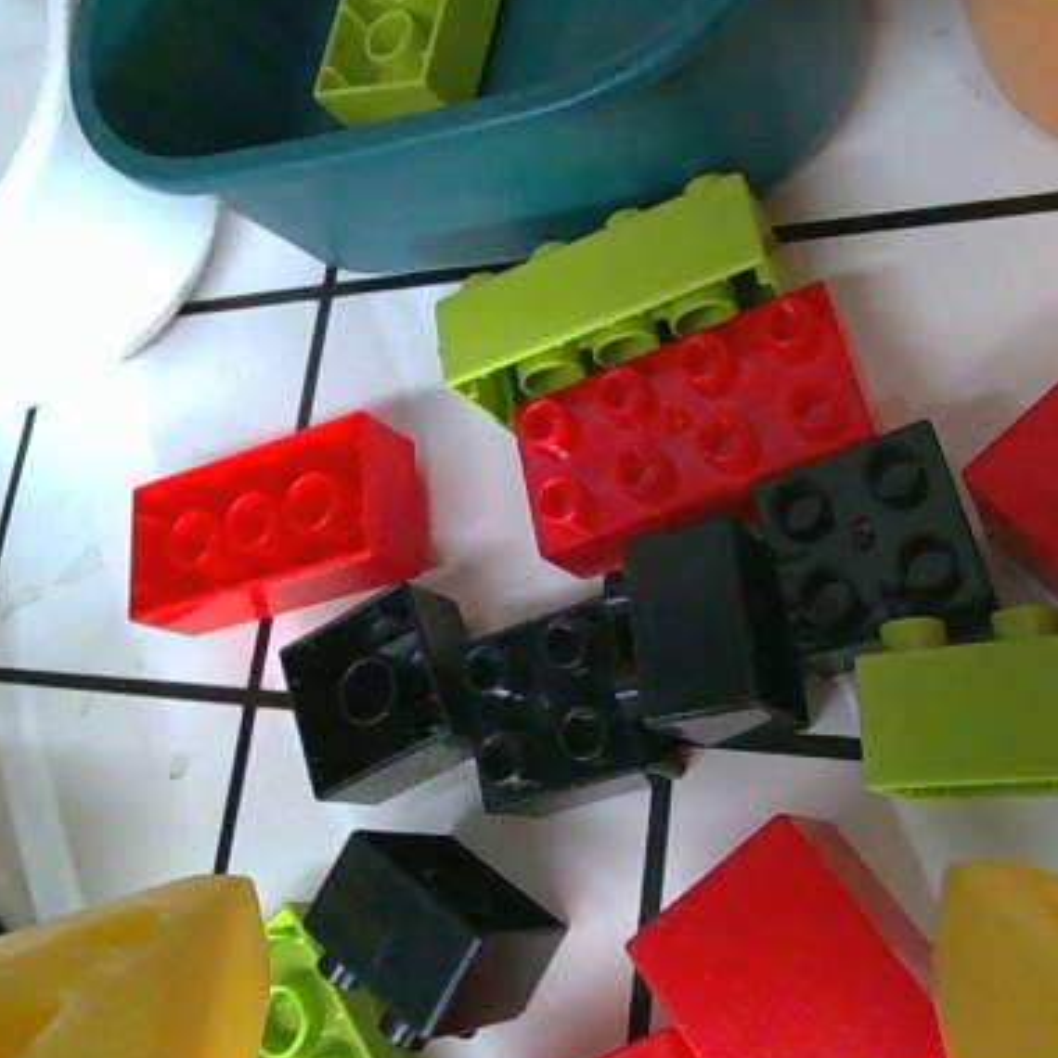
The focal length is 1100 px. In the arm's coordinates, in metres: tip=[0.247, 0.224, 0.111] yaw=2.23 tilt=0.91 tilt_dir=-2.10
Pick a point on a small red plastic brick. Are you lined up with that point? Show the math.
Small red plastic brick: at (307, 519)
Where the gripper would land if lowered vertically: (814, 927)
Error right in the picture ≈ -0.100 m
Error up in the picture ≈ 0.080 m
Picture right, in the arm's axes = (cos(yaw), sin(yaw)) = (cos(2.23), sin(2.23)) = (-0.612, 0.790)
Picture up, in the arm's axes = (-sin(yaw), cos(yaw)) = (-0.790, -0.612)
Move = error right · picture right + error up · picture up = -0.100 · (-0.612, 0.790) + 0.080 · (-0.790, -0.612) = (-0.002, -0.128) m
Goal = tip + move = (0.247, 0.224) + (-0.002, -0.128) = (0.245, 0.096) m
Distance to move = √((-0.002)² + (-0.128)²) = 0.128 m
Lined up (within 0.02 m)? 0.128 ≥ 0.02, so no
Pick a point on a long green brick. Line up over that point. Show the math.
Long green brick: at (672, 268)
Where the gripper would land if lowered vertically: (814, 927)
Error right in the picture ≈ -0.014 m
Error up in the picture ≈ 0.108 m
Picture right, in the arm's axes = (cos(yaw), sin(yaw)) = (cos(2.23), sin(2.23)) = (-0.612, 0.790)
Picture up, in the arm's axes = (-sin(yaw), cos(yaw)) = (-0.790, -0.612)
Move = error right · picture right + error up · picture up = -0.014 · (-0.612, 0.790) + 0.108 · (-0.790, -0.612) = (-0.077, -0.077) m
Goal = tip + move = (0.247, 0.224) + (-0.077, -0.077) = (0.170, 0.147) m
Distance to move = √((-0.077)² + (-0.077)²) = 0.109 m
Already lined up (within 0.02 m)? 0.109 ≥ 0.02, so no
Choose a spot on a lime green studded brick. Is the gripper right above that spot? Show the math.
Lime green studded brick: at (970, 719)
Where the gripper would land if lowered vertically: (814, 927)
Error right in the picture ≈ 0.024 m
Error up in the picture ≈ 0.027 m
Picture right, in the arm's axes = (cos(yaw), sin(yaw)) = (cos(2.23), sin(2.23)) = (-0.612, 0.790)
Picture up, in the arm's axes = (-sin(yaw), cos(yaw)) = (-0.790, -0.612)
Move = error right · picture right + error up · picture up = 0.024 · (-0.612, 0.790) + 0.027 · (-0.790, -0.612) = (-0.036, 0.002) m
Goal = tip + move = (0.247, 0.224) + (-0.036, 0.002) = (0.211, 0.226) m
Distance to move = √((-0.036)² + 0.002²) = 0.036 m
Lined up (within 0.02 m)? 0.036 ≥ 0.02, so no
